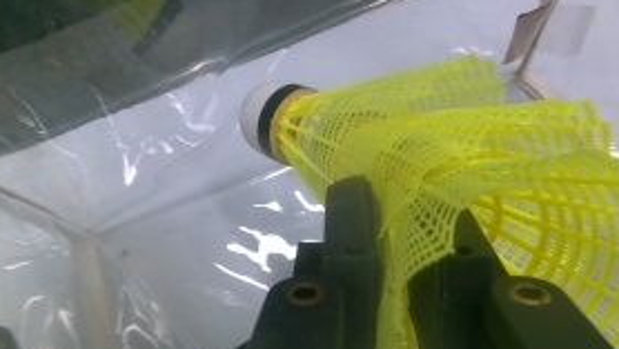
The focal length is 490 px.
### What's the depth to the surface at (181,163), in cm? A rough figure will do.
Maybe 25 cm.

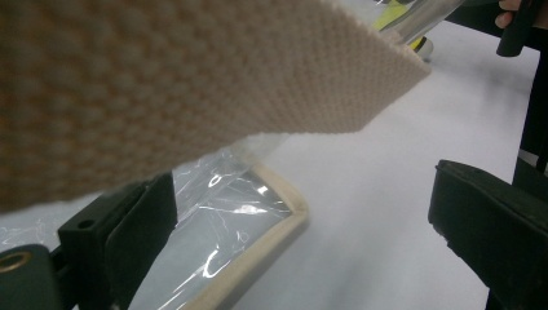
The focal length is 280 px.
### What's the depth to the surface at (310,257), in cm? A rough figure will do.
Maybe 15 cm.

